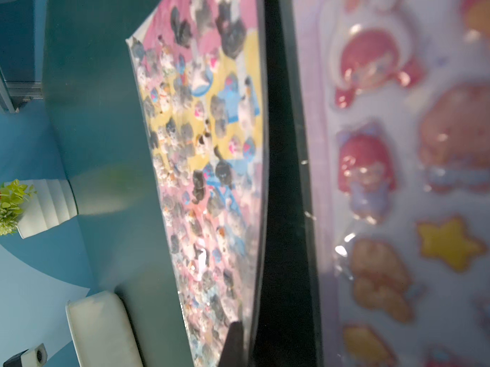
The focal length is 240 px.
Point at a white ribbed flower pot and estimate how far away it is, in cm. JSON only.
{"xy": [47, 213], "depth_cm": 55.2}
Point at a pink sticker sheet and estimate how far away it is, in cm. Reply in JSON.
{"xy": [207, 165], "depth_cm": 9.7}
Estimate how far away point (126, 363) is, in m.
0.333
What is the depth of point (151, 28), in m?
0.108
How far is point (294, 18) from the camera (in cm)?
5.6
